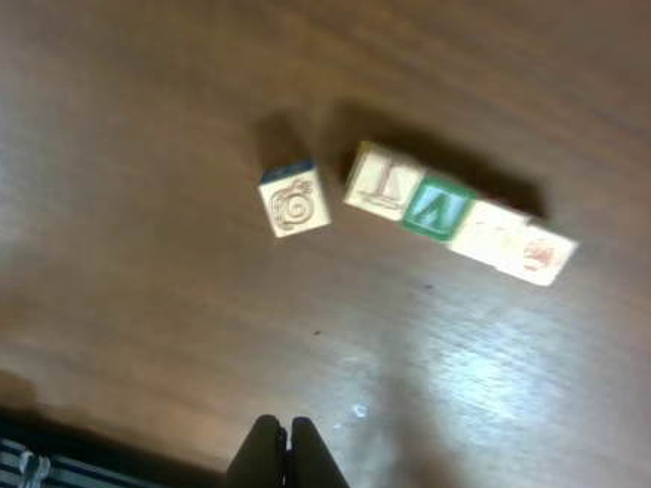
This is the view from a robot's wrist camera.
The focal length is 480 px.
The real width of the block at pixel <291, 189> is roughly 0.031 metres.
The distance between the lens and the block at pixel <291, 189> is 0.249 metres.
